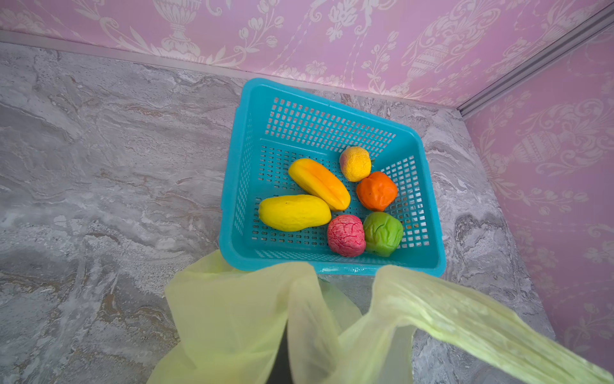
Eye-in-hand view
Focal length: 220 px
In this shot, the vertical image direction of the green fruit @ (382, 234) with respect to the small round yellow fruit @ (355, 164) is down.
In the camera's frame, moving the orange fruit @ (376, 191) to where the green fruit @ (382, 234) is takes 3 millimetres to the right, 71 millimetres down and 24 millimetres back.
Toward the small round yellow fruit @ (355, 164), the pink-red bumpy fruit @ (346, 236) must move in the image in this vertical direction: up.
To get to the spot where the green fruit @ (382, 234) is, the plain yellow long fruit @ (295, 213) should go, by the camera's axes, 153 millimetres to the right, 38 millimetres down and 37 millimetres forward.
